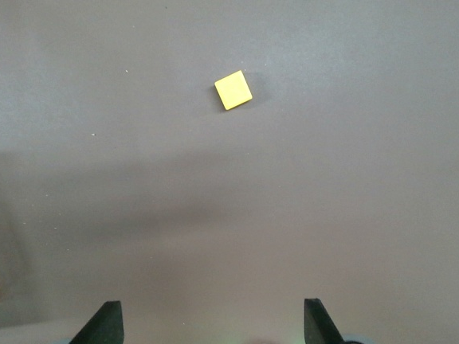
The real-world width of the small yellow block is close to 49 millimetres.
The distance between the lens and the small yellow block is 517 millimetres.
